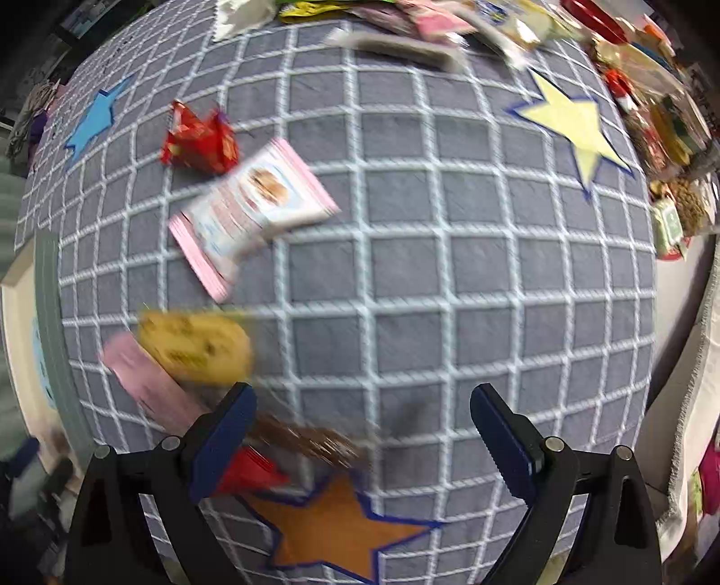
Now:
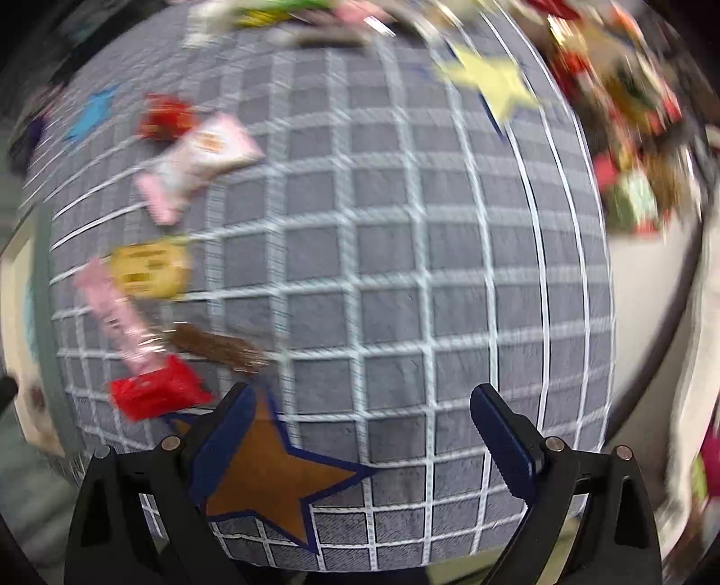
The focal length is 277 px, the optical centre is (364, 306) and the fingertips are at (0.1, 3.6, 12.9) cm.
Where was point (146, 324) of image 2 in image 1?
[200, 408]
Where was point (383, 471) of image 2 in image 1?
[452, 524]
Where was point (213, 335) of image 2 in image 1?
[293, 425]
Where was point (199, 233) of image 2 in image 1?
[265, 308]
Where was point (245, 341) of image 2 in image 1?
[333, 433]
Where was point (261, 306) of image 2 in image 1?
[353, 399]
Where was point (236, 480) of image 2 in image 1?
[312, 539]
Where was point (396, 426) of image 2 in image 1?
[470, 490]
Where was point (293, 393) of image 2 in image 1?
[380, 474]
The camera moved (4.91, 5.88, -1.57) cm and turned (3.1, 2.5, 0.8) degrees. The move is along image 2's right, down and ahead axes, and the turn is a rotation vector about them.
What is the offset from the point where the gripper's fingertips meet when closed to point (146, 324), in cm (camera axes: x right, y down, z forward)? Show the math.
In image 1: (200, 408)
Lens distortion: too large to triangulate
Depth by eye ≈ 15.3 cm
Right of the camera ≈ -15.6 cm
Down from the camera ≈ 1.3 cm
From the fingertips = (right, down, depth) - fingertips = (-15.6, 1.3, 15.3) - (0.1, 3.6, 12.9) = (-15.7, -2.3, 2.4) cm
Between the fingers? no
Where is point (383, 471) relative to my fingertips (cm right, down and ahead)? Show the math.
In image 1: (452, 524)
Lens distortion: too large to triangulate
Depth by eye ≈ 16.0 cm
Right of the camera ≈ 1.2 cm
Down from the camera ≈ 11.0 cm
From the fingertips = (right, down, depth) - fingertips = (1.2, 11.0, 16.0) - (0.1, 3.6, 12.9) = (1.1, 7.4, 3.1) cm
Between the fingers? no
